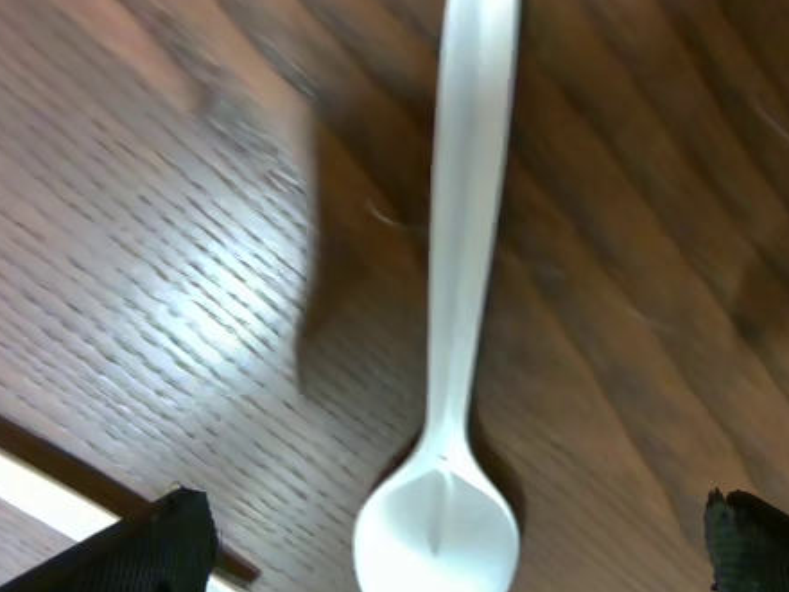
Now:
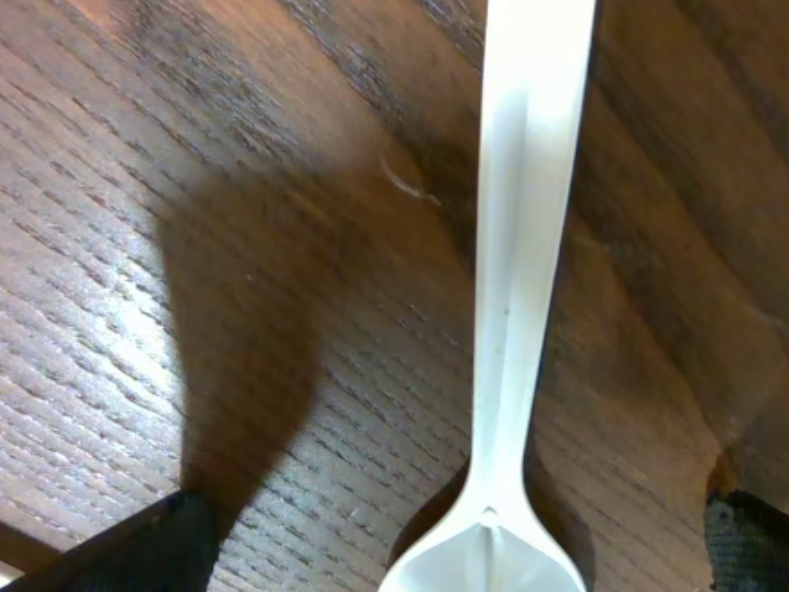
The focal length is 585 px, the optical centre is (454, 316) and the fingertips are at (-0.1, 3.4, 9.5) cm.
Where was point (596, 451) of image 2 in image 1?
[523, 417]
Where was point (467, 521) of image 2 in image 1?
[425, 466]
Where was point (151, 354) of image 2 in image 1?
[199, 332]
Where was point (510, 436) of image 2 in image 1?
[456, 398]
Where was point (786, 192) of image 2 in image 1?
[652, 229]
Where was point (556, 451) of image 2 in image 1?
[493, 416]
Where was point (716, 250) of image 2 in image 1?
[604, 268]
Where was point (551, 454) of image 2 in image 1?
[489, 418]
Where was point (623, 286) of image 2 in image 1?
[539, 292]
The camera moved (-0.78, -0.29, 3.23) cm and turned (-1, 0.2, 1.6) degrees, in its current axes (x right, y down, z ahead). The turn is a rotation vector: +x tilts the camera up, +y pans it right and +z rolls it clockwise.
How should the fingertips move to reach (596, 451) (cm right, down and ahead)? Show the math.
In image 1: (523, 417)
Lens distortion: small
With the camera's turn undone = (523, 417) rotated by (1, -0.2, -1.6) degrees = (523, 405)
Disparity in x = 523 − 596 = -73 px
Pixels from centre = 523 − 454 = 69 px
Depth = (focal length × move right − pixels from centre × move ahead) ÷ disparity = (585 × (-0.78) − 69 × 3.23) ÷ (-73) = (-456.3 − 222.87) ÷ (-73) = -679.17 ÷ (-73) = 9.3 cm
Right of the camera = (x − centre x) × depth ÷ focal length = (596 − 454) × 9.3 ÷ 585 = 2.3 cm
Down from the camera = (y − centre y) × depth ÷ focal length = (451 − 316) × 9.3 ÷ 585 = 2.1 cm
Offset = (right, down, depth) − fingertips = (2.3, 2.1, 9.3) − (-0.1, 3.4, 9.5) = (2.4, -1.3, -0.2) cm
If I closed now, would that point be between the fingertips? maybe
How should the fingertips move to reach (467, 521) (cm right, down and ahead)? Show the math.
In image 1: (425, 466)
Lens distortion: small
With the camera's turn undone = (425, 466) rotated by (1, -0.2, -1.6) degrees = (427, 456)
Disparity in y = 456 − 521 = -65 px
Pixels from centre = 456 − 316 = 140 px
Depth = (focal length × move down − pixels from centre × move ahead) ÷ disparity = (585 × (-0.29) − 140 × 3.23) ÷ (-65) = (-169.65 − 452.2) ÷ (-65) = -621.85 ÷ (-65) = 9.6 cm
Right of the camera = (x − centre x) × depth ÷ focal length = (467 − 454) × 9.6 ÷ 585 = 0.2 cm
Down from the camera = (y − centre y) × depth ÷ focal length = (521 − 316) × 9.6 ÷ 585 = 3.4 cm
Offset = (right, down, depth) − fingertips = (0.2, 3.4, 9.6) − (-0.1, 3.4, 9.5) = (0.3, 0.0, 0.1) cm
If I closed now, would that point be between the fingertips? yes
